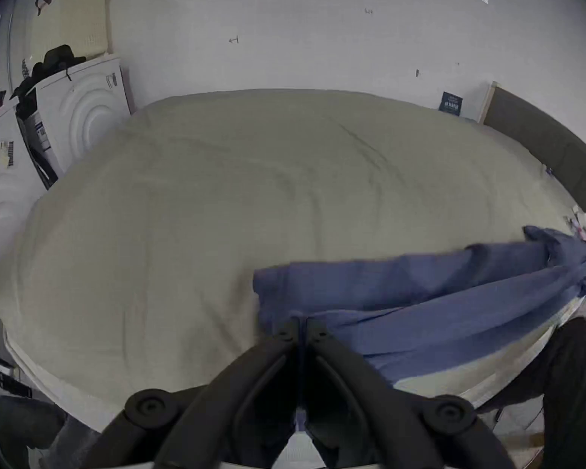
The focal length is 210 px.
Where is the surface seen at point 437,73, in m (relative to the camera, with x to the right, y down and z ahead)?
(0.833, -0.944, 0.814)

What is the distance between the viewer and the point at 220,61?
2.662 feet

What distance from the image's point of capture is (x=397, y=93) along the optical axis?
37.44 inches

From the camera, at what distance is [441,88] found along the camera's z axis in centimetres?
88.2

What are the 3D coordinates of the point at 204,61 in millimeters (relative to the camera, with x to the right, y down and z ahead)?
(-463, -875, 798)

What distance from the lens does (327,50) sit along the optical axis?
2.617 ft

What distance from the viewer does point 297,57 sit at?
32.62 inches

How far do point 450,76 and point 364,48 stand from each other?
0.585 meters

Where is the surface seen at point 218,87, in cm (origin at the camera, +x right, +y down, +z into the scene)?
(-40.2, -77.2, 91.8)

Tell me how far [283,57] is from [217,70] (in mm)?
341

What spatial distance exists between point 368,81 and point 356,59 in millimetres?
141

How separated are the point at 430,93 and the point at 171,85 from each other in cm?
148.8

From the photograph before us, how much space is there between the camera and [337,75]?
899 millimetres

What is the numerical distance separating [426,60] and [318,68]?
0.637 metres

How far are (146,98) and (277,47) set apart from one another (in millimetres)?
786

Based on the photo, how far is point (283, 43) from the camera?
2.521 ft

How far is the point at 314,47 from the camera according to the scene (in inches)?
30.98

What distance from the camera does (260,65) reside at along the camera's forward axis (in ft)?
2.788
